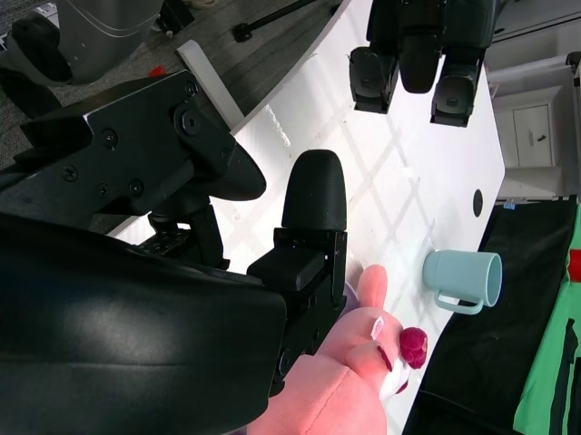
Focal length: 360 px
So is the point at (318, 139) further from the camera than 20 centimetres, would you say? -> yes
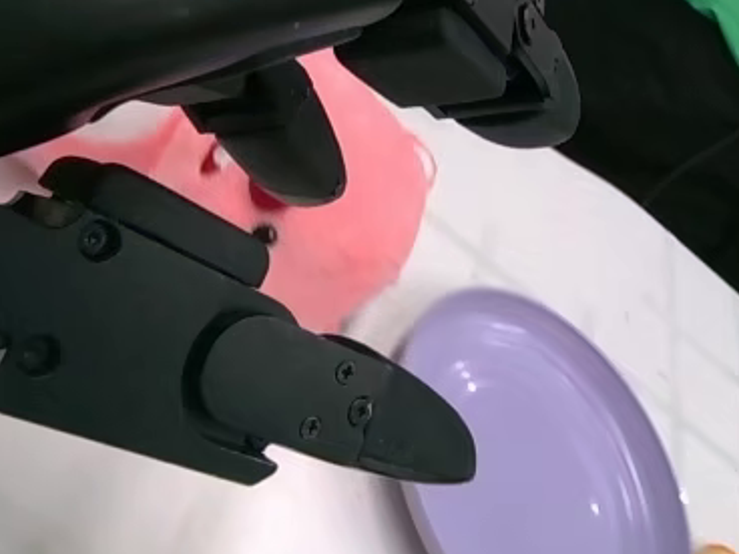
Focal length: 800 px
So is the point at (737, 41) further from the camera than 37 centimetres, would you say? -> yes
